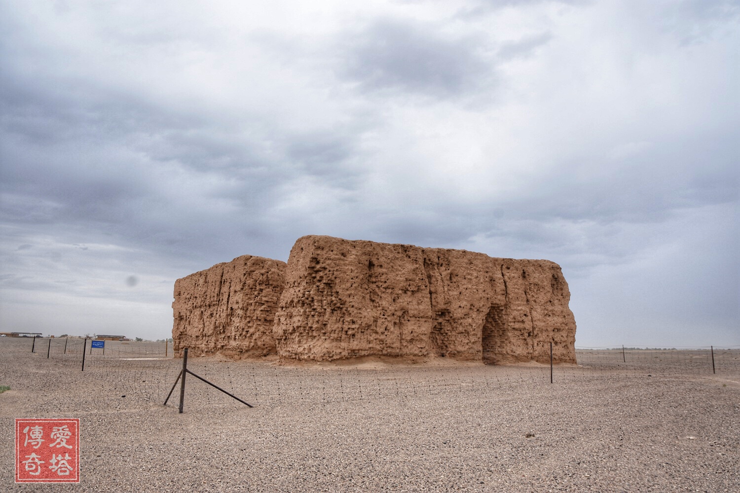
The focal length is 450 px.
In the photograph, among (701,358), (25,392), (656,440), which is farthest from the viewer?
(701,358)

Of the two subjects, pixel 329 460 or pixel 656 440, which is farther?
pixel 656 440

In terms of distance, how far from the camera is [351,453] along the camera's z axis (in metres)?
6.29

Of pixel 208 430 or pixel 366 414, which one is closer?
pixel 208 430

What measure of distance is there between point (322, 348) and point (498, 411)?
10435 millimetres

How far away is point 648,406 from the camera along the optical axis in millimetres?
10148

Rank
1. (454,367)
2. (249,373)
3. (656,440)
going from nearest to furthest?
(656,440) < (249,373) < (454,367)

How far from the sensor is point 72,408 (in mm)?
9328

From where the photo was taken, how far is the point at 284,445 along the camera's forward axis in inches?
264

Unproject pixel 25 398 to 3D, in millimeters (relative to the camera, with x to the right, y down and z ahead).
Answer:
(-8213, 3616, 10672)

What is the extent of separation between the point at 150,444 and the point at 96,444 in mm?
787

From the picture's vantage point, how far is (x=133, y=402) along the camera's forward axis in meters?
10.3

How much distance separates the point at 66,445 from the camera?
5984mm

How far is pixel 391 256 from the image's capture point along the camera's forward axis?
21.1 m

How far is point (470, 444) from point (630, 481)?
7.08ft

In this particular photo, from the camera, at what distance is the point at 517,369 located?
21.4 metres

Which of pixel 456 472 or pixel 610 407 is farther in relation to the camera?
pixel 610 407

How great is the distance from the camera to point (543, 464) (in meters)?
5.93

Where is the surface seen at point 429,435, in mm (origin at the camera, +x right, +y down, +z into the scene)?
(974, 3093, 7340)

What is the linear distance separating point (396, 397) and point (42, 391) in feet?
30.3

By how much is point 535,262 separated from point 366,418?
20012 mm

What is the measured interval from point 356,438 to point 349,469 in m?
1.49

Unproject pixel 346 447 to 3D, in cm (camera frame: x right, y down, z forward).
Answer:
(-34, 296, 659)
